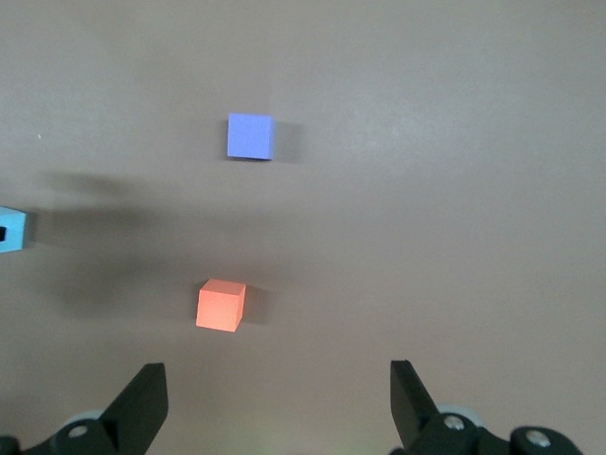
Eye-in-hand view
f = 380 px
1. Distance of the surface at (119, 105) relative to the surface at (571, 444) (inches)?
26.3 inches
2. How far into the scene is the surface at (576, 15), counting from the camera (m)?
0.552 metres
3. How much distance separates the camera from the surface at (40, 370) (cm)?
68.8 centimetres
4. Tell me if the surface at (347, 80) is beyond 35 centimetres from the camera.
Yes
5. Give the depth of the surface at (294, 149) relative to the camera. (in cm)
60.3 centimetres
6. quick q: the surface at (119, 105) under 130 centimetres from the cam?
Yes
